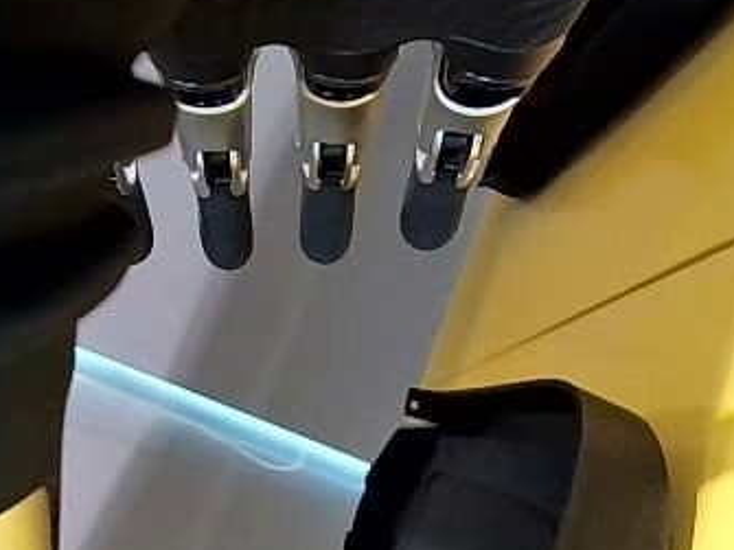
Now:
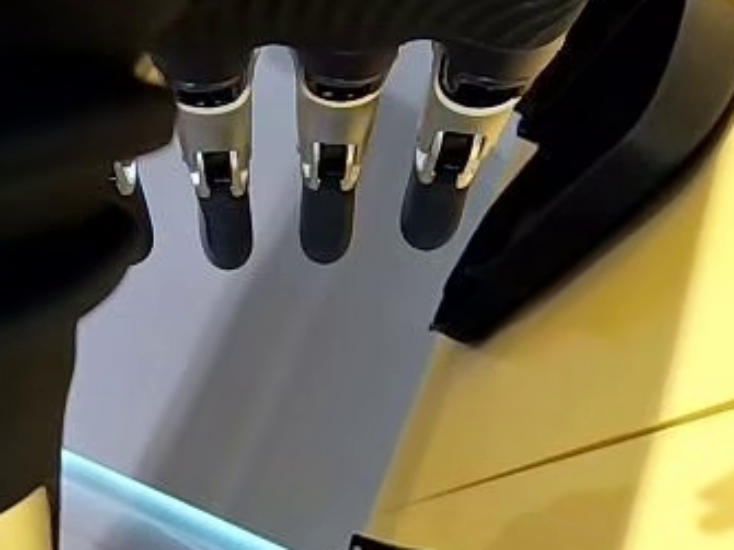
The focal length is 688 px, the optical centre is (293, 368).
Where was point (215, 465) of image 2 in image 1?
[249, 365]
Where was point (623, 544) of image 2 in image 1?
[731, 352]
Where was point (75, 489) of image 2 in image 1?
[110, 393]
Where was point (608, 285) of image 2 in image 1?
[694, 95]
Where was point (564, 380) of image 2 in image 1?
[642, 206]
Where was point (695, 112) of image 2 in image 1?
out of view
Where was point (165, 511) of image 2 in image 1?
[201, 412]
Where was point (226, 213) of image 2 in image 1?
on the gripper
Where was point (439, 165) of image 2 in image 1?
on the gripper
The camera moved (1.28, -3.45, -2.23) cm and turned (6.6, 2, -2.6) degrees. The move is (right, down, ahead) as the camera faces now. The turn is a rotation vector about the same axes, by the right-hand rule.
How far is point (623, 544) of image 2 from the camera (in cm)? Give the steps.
Same point in image 1: (731, 352)
Lens distortion: small
Without the rotation = (731, 352) rotated by (-6.6, -2, 2.6) degrees = (699, 450)
Parallax in y = 450 - 544 = -94 px
Pixels from centre = 450 - 368 = 82 px
Depth = (focal length · move down - pixels from centre · move ahead) / parallax = (688 · (-3.45) - 82 · (-2.23)) / (-94) = (-2373.6 - (-182.86)) / (-94) = -2190.74 / (-94) = 23.3 cm
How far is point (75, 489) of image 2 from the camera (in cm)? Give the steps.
Same point in image 1: (110, 393)
Lens distortion: small
Without the rotation = (110, 393) rotated by (-6.6, -2, 2.6) degrees = (79, 465)
Parallax in y = 465 - 489 = -24 px
Pixels from centre = 465 - 368 = 97 px
Depth = (focal length · move down - pixels from centre · move ahead) / parallax = (688 · (-3.45) - 97 · (-2.23)) / (-24) = (-2373.6 - (-216.31)) / (-24) = -2157.29 / (-24) = 89.9 cm
